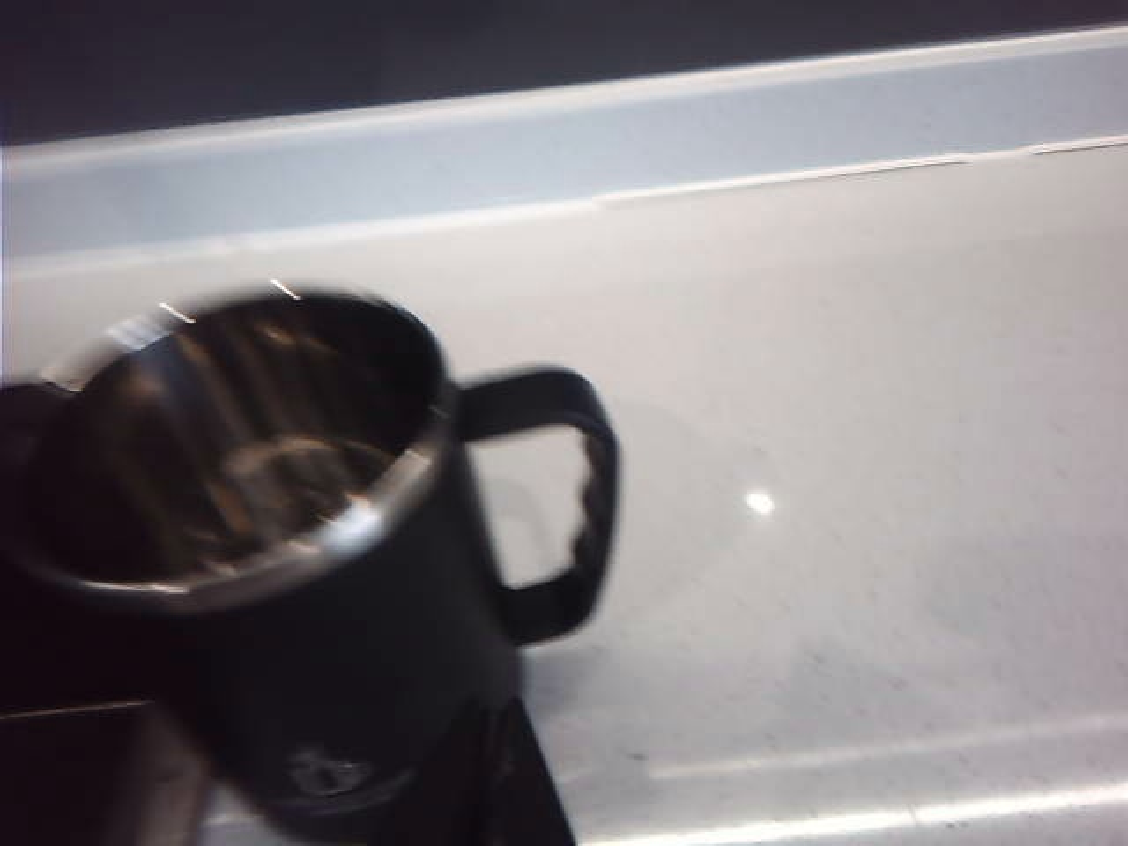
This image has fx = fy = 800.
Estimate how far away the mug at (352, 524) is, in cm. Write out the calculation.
True span ≈ 12.5 cm
Endpoints: (152, 321), (517, 691)
Apparent span = √((517 − 152)² + (691 − 321)²) = 520 px
Depth = focal length × true span / apparent span = 800 × 12.5 / 520 = 19.2 cm
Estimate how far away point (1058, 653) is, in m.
0.220
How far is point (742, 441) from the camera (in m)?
0.290
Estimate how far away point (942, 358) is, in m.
0.315
